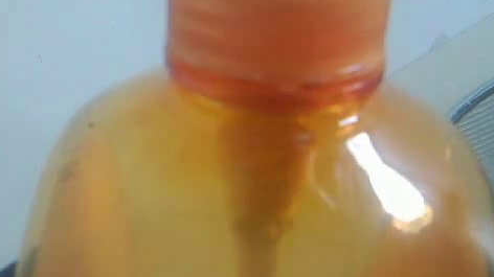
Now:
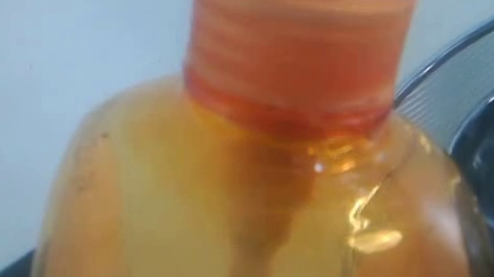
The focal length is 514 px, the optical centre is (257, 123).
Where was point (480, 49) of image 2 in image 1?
out of view
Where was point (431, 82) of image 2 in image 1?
out of view
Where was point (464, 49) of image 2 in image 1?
out of view
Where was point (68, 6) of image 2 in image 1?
out of view
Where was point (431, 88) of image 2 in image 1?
out of view
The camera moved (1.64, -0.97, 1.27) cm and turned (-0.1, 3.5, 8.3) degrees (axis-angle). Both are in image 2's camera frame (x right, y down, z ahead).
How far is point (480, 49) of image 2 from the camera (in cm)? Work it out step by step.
Same point in image 1: out of view, so can't triangulate
Estimated depth ≈ 26.2 cm
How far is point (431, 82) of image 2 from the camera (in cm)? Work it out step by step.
Same point in image 1: out of view, so can't triangulate
Estimated depth ≈ 26.1 cm
